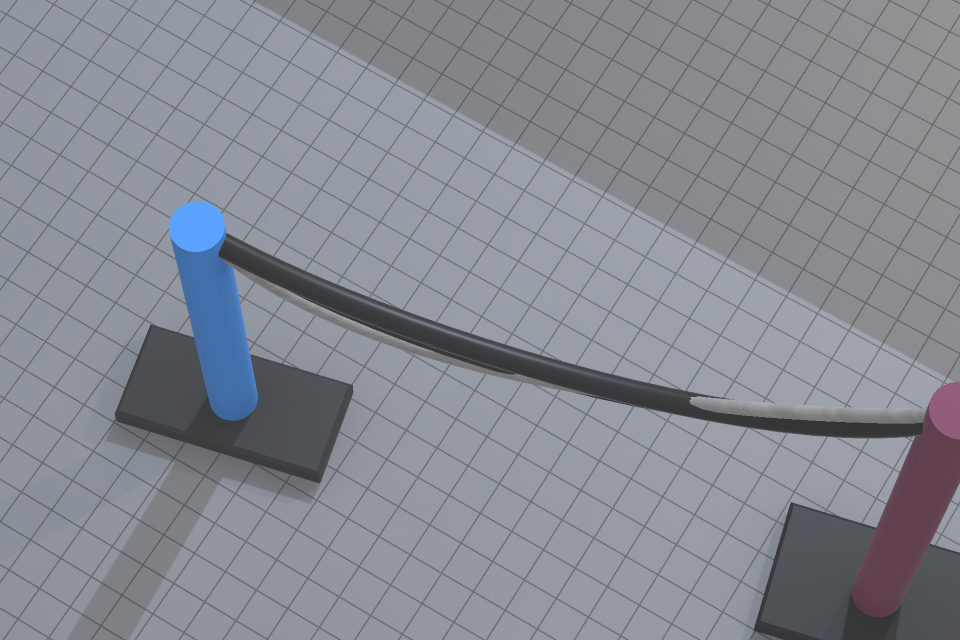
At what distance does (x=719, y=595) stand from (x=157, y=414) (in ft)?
1.039

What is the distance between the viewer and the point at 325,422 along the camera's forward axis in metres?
1.461

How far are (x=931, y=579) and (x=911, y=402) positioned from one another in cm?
10.7

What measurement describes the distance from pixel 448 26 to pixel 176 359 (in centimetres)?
26.2

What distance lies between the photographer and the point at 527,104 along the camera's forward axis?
61.22 inches

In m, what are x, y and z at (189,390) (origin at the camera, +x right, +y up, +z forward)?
(-0.157, -0.038, 1.468)

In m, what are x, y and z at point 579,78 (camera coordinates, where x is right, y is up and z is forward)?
(0.057, 0.139, 1.562)

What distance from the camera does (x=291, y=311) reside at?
1.503 meters

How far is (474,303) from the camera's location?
1505 millimetres

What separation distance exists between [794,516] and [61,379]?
40.6 cm

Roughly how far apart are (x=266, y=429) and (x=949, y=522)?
371 millimetres

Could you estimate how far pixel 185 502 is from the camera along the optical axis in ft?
4.784

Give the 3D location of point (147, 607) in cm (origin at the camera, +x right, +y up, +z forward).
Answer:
(-17.6, -15.2, 143.5)

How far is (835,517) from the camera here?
1441 mm

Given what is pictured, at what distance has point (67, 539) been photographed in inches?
57.07

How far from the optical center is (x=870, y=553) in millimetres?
1358

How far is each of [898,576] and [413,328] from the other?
279 mm

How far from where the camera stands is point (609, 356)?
1.493 m
